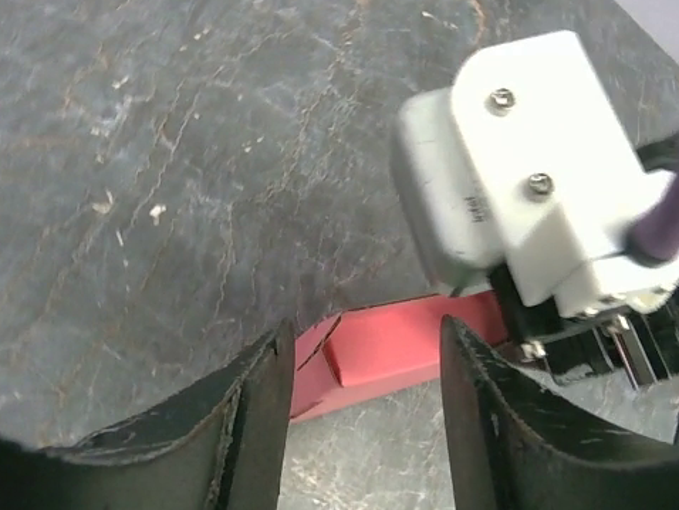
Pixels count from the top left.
d_depth(pixel (382, 10), pixel (78, 503)): 36 cm
Euclidean pixel (202, 399)–pixel (377, 232): 25 cm
estimated 3D distance, pixel (78, 503) to pixel (317, 176): 29 cm
distance camera to pixel (595, 240): 8 cm
distance camera to pixel (377, 232): 33 cm
depth reading for pixel (49, 239): 26 cm
lens-to-pixel (202, 399) distance: 9 cm
